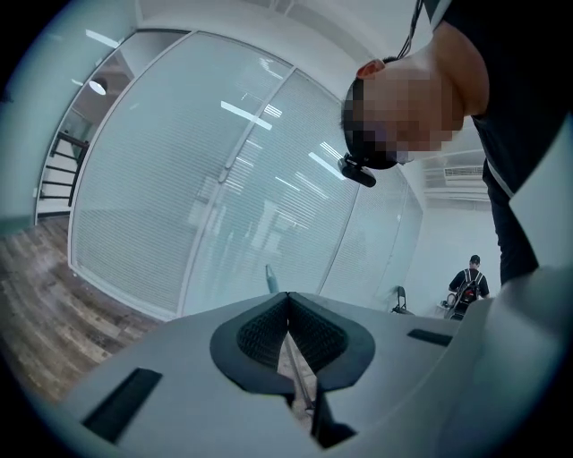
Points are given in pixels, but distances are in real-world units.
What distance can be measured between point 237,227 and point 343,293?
1.23 m

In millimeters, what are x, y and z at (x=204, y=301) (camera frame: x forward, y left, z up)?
(787, 564, -509)

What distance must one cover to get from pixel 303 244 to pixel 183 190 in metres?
0.88

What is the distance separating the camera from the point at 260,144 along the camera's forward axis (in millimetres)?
796

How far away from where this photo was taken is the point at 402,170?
1.49m

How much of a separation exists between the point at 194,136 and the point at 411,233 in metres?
2.99

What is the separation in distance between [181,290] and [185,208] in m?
0.54

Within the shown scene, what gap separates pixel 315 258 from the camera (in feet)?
3.57

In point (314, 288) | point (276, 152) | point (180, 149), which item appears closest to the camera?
point (180, 149)

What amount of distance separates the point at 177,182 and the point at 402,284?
10.962ft

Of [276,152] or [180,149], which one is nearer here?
[180,149]

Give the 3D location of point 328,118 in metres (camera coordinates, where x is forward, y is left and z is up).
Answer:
(0.961, -0.366, 0.954)

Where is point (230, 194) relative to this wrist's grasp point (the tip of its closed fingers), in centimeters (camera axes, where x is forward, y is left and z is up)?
(66.5, 34.5, 25.5)

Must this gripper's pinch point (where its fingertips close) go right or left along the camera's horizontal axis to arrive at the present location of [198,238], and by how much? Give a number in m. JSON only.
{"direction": "left", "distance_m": 0.536}

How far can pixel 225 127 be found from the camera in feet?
2.27

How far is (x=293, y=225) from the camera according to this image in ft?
3.18

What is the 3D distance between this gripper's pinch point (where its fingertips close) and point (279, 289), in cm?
98.6

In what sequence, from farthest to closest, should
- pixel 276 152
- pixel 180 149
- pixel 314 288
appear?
1. pixel 314 288
2. pixel 276 152
3. pixel 180 149

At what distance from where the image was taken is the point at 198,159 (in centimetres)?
66.6

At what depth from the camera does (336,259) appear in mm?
1164

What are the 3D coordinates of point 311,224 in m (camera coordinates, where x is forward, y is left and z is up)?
(1.028, -0.193, 0.021)

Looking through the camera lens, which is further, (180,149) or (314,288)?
(314,288)

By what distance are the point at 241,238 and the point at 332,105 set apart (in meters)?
1.41

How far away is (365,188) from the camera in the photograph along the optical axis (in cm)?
121.0

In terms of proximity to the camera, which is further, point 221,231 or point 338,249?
point 338,249

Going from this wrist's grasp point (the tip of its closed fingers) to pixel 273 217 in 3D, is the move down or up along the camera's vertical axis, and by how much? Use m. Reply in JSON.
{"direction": "up", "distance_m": 0.120}

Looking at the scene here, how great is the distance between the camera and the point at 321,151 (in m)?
0.98
